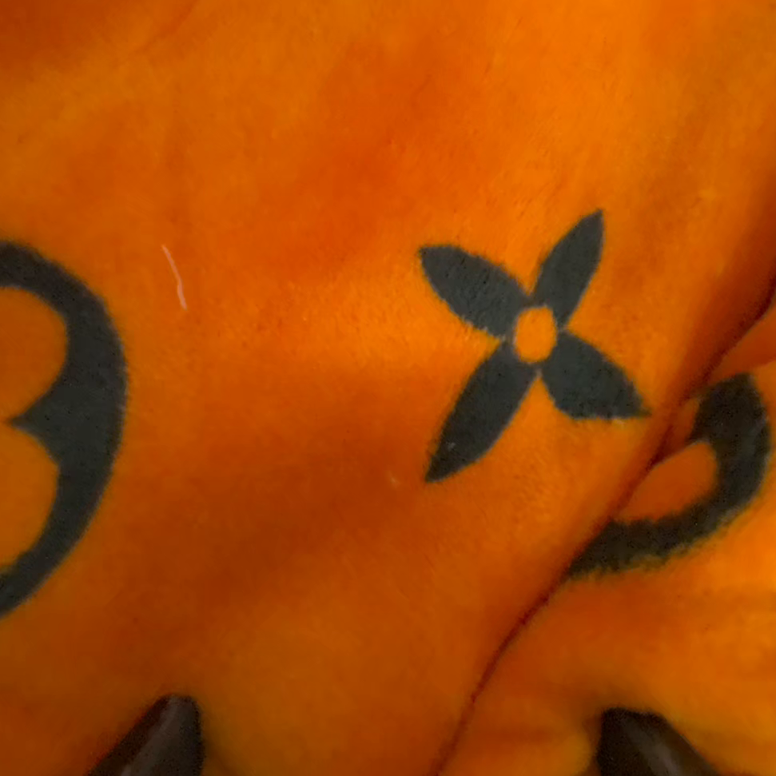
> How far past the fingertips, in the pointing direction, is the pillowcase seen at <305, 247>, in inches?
~1.4 in.
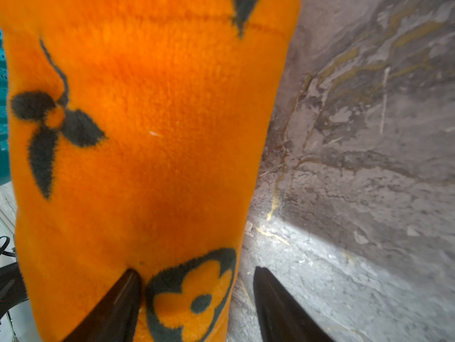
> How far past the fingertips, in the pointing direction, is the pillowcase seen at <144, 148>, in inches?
~0.2 in.
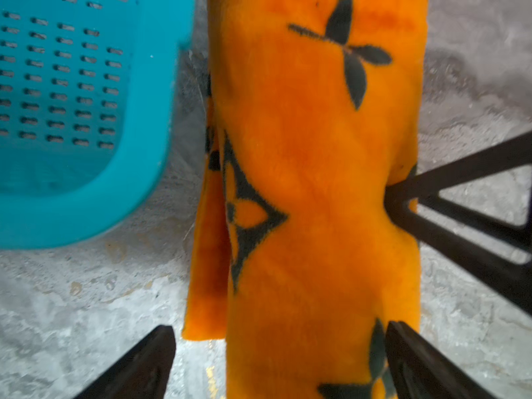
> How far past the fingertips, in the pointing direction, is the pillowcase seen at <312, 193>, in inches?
~1.0 in.
